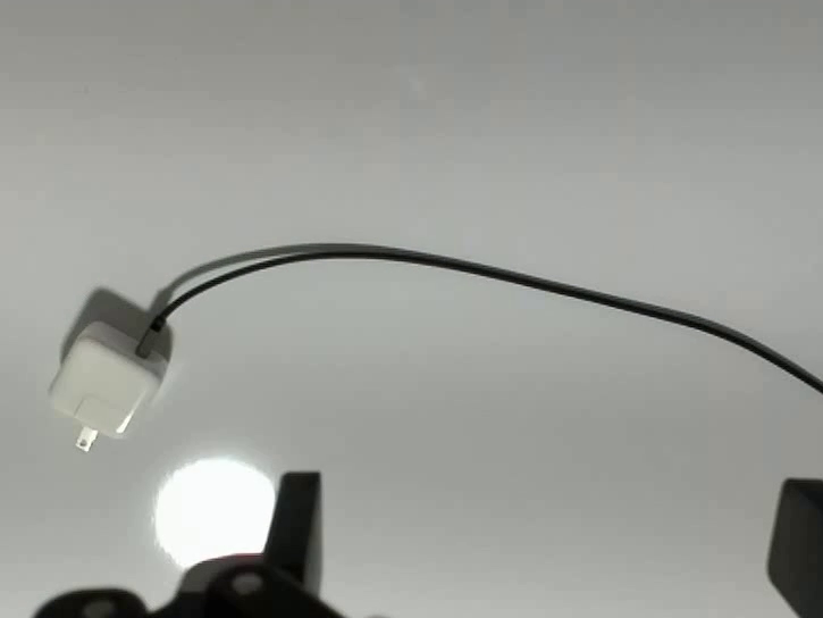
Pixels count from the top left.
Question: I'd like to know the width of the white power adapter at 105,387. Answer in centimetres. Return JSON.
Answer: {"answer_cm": 4.2}

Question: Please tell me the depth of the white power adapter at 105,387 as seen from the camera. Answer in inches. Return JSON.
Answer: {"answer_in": 16.0}

